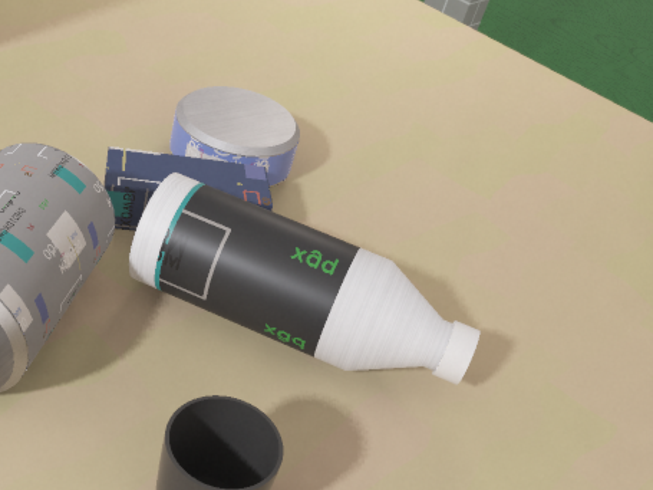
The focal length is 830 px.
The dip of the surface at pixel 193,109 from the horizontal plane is 0 degrees.
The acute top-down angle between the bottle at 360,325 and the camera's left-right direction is 17 degrees.
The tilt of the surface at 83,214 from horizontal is 51 degrees.
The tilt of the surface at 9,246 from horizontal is 24 degrees.
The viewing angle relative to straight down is 55 degrees.
